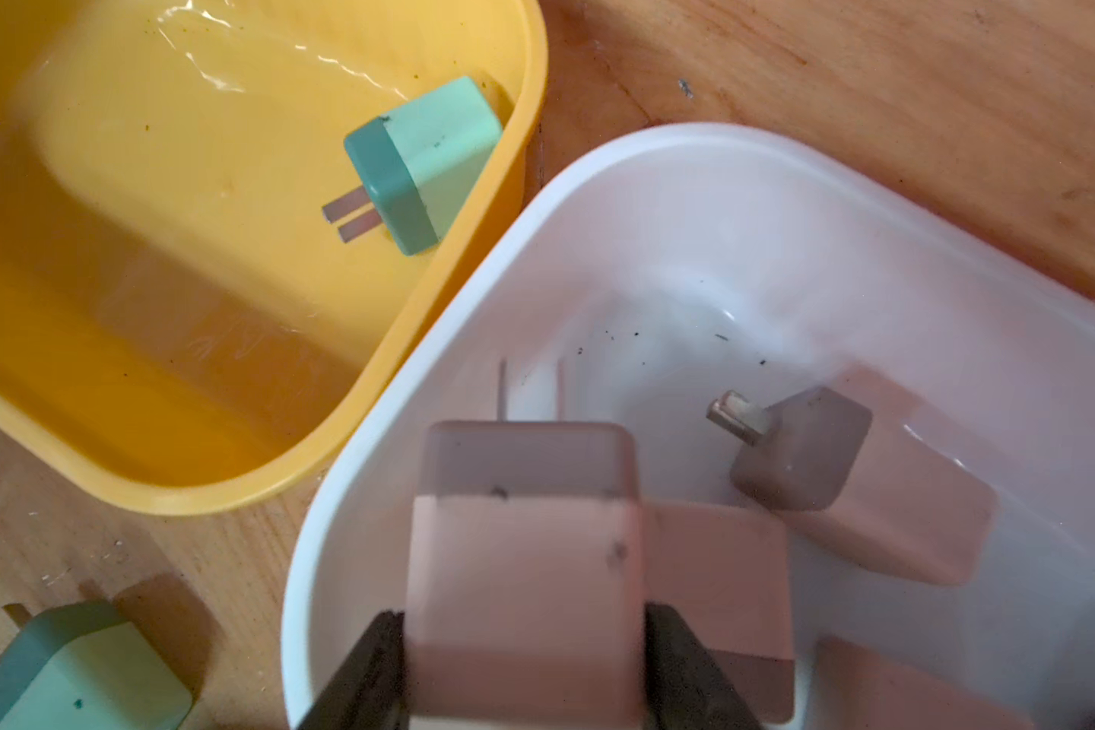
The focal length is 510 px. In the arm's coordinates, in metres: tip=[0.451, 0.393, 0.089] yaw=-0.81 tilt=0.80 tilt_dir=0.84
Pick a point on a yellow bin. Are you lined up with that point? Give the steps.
Yellow bin: at (125, 215)
Going straight down, the gripper lands at: (526, 636)
Gap right in the picture ≈ -0.169 m
Gap up in the picture ≈ 0.128 m
Picture right, in the arm's axes = (cos(yaw), sin(yaw)) = (cos(-0.81), sin(-0.81)) = (0.689, -0.724)
Picture up, in the arm's axes = (-sin(yaw), cos(yaw)) = (0.724, 0.689)
Move = gap right * picture right + gap up * picture up = -0.169 * (0.689, -0.724) + 0.128 * (0.724, 0.689) = (-0.024, 0.211) m
Goal = tip + move = (0.451, 0.393) + (-0.024, 0.211) = (0.427, 0.604) m
Distance to move = sqrt((-0.024)^2 + 0.211^2) = 0.212 m
Lined up (within 0.02 m)? 0.212 >= 0.02, so no
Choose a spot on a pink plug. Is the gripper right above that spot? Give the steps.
Pink plug: at (524, 572)
Going straight down, the gripper lands at: (526, 636)
Gap right in the picture ≈ 0.001 m
Gap up in the picture ≈ 0.011 m
Picture right, in the arm's axes = (cos(yaw), sin(yaw)) = (cos(-0.81), sin(-0.81)) = (0.689, -0.724)
Picture up, in the arm's axes = (-sin(yaw), cos(yaw)) = (0.724, 0.689)
Move = gap right * picture right + gap up * picture up = 0.001 * (0.689, -0.724) + 0.011 * (0.724, 0.689) = (0.009, 0.007) m
Goal = tip + move = (0.451, 0.393) + (0.009, 0.007) = (0.460, 0.400) m
Distance to move = sqrt(0.009^2 + 0.007^2) = 0.011 m
Lined up (within 0.02 m)? 0.011 < 0.02, so yes
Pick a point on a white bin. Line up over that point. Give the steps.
White bin: at (600, 255)
Going straight down, the gripper lands at: (526, 636)
Gap right in the picture ≈ 0.019 m
Gap up in the picture ≈ 0.091 m
Picture right, in the arm's axes = (cos(yaw), sin(yaw)) = (cos(-0.81), sin(-0.81)) = (0.689, -0.724)
Picture up, in the arm's axes = (-sin(yaw), cos(yaw)) = (0.724, 0.689)
Move = gap right * picture right + gap up * picture up = 0.019 * (0.689, -0.724) + 0.091 * (0.724, 0.689) = (0.079, 0.049) m
Goal = tip + move = (0.451, 0.393) + (0.079, 0.049) = (0.530, 0.442) m
Distance to move = sqrt(0.079^2 + 0.049^2) = 0.093 m
Lined up before moving (within 0.02 m)? 0.093 >= 0.02, so no
